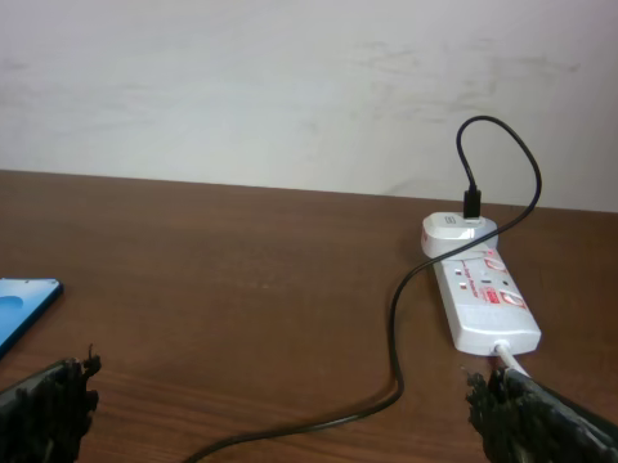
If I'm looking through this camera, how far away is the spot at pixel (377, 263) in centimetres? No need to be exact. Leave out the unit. 47
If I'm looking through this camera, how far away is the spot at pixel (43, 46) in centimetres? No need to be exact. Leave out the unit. 60
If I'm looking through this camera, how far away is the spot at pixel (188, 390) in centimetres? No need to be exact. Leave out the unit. 31
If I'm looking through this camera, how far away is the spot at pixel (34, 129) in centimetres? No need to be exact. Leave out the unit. 66
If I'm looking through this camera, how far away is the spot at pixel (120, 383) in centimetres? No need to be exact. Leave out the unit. 31
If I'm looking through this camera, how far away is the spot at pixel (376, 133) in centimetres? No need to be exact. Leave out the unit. 59
